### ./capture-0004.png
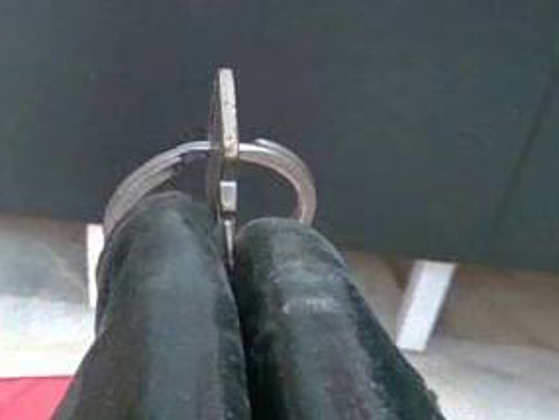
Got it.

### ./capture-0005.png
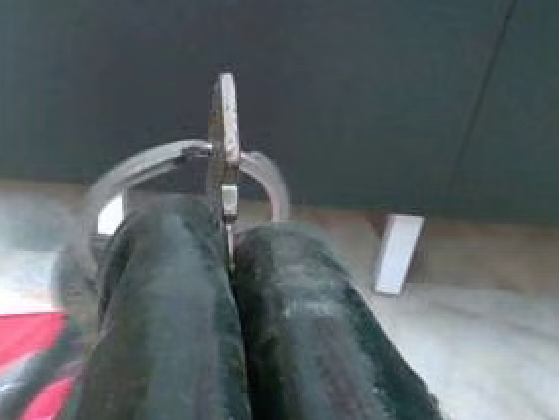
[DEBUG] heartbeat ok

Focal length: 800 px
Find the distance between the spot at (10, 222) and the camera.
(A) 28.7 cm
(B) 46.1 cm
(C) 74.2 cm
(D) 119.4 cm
D
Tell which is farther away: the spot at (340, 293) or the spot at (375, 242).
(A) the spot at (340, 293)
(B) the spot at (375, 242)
B
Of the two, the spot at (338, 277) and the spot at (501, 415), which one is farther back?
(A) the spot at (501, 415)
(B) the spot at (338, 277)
A
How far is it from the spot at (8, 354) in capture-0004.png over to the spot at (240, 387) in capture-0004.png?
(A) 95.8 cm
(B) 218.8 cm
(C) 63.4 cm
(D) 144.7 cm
A
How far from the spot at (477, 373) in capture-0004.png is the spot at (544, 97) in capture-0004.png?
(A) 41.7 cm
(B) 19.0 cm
A
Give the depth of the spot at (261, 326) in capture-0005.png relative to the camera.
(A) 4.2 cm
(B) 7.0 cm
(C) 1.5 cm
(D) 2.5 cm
B
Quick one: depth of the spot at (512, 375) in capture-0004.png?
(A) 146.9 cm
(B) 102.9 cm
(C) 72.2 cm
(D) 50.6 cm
B
